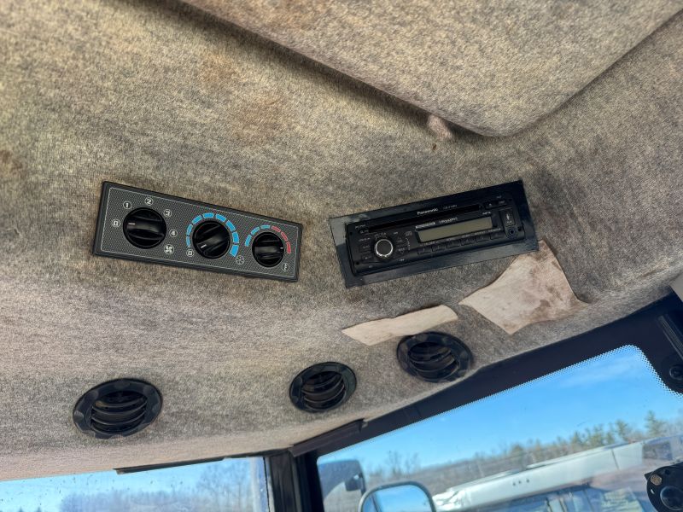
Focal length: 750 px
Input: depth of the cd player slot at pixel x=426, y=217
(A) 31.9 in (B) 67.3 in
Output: (A) 31.9 in
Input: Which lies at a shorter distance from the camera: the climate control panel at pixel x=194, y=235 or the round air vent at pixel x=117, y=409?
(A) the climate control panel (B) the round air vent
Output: (A) the climate control panel
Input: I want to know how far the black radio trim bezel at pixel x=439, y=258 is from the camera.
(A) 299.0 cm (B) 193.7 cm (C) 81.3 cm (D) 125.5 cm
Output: (C) 81.3 cm
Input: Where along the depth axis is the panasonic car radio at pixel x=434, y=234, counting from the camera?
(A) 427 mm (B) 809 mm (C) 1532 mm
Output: (B) 809 mm
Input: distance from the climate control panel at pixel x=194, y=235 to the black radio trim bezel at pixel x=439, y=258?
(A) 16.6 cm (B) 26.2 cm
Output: (B) 26.2 cm
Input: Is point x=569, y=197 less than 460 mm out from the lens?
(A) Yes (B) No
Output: (B) No
